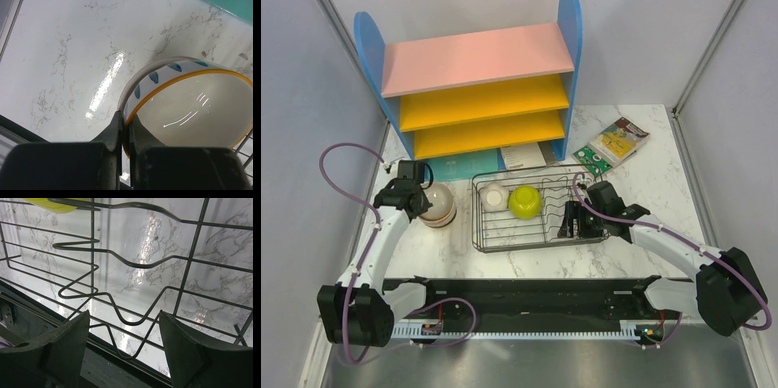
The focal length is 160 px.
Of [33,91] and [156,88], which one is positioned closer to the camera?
[156,88]

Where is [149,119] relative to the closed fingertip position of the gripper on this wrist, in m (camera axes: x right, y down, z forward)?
(0.024, 0.007, 0.021)

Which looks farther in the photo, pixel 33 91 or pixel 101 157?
pixel 33 91

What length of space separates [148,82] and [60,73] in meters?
0.202

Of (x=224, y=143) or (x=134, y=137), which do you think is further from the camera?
(x=224, y=143)

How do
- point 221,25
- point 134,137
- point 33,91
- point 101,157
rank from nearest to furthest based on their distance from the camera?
point 101,157 < point 134,137 < point 221,25 < point 33,91

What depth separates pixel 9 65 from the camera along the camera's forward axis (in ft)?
0.877

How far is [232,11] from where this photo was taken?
221 mm

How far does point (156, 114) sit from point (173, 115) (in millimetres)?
20

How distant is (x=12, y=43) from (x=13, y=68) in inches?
1.67

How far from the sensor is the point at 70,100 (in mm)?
275

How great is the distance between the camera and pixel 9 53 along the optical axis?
0.263m

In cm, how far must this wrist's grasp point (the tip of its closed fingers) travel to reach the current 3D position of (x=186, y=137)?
7.5

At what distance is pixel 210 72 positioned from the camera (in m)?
0.102

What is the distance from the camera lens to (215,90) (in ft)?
0.489

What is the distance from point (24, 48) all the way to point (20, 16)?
5.0 centimetres

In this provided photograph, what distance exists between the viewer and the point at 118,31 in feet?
0.803

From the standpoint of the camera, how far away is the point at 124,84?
0.863ft

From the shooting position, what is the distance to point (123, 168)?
0.266ft

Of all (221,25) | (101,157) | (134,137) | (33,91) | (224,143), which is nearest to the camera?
(101,157)

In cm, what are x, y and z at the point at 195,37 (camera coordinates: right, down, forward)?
(10.4, -9.1, 24.0)

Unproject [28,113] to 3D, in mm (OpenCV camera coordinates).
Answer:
(-186, 34, 286)

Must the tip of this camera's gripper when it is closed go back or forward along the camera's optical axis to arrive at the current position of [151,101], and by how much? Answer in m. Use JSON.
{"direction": "forward", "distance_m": 0.019}

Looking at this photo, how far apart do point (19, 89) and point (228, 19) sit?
366 millimetres

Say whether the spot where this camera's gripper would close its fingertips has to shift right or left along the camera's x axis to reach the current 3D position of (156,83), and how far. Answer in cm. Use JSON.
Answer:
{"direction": "right", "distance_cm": 2.1}

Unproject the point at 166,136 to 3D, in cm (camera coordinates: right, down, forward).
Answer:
(4.2, 4.6, 17.3)

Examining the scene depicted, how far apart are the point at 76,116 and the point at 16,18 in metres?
0.188
